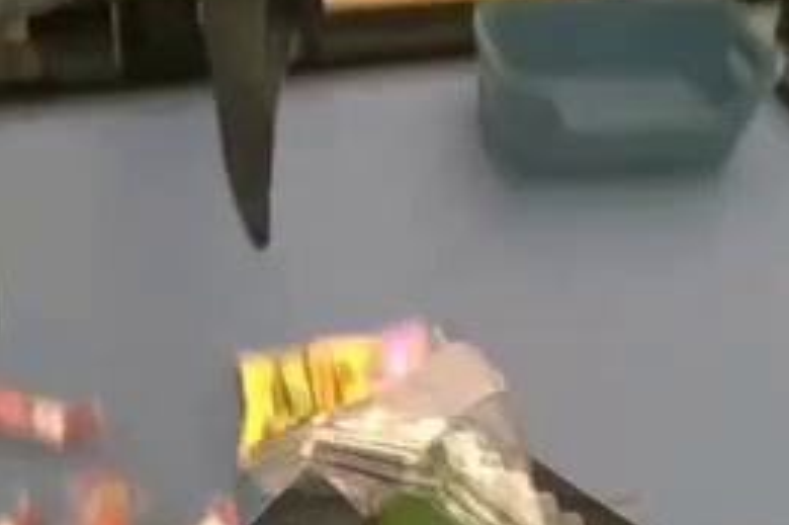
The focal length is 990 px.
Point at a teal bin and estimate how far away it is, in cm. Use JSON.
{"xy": [626, 65], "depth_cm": 58.6}
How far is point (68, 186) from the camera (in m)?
0.51
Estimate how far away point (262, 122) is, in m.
0.22
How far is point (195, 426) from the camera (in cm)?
38.8
